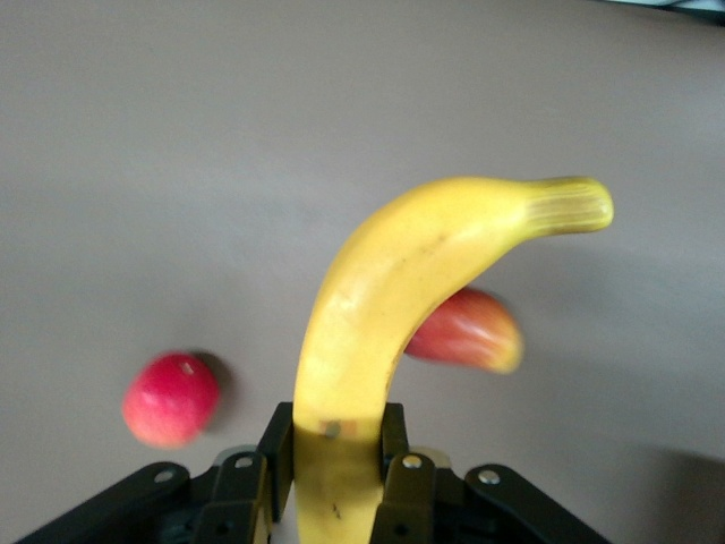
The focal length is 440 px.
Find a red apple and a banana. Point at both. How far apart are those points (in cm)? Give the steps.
Red apple: pixel (170, 401), depth ≈ 36.2 cm
Banana: pixel (442, 232), depth ≈ 13.1 cm
Offset in the image plane ≈ 21.9 cm
Depth offset = 36.2 - 13.1 = 23.1 cm
Straight-line distance = √(offset in the image plane² + depth offset²) = √(21.9² + 23.1²) = 31.8 cm
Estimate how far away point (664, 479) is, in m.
0.36
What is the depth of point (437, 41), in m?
0.37
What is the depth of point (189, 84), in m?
0.41
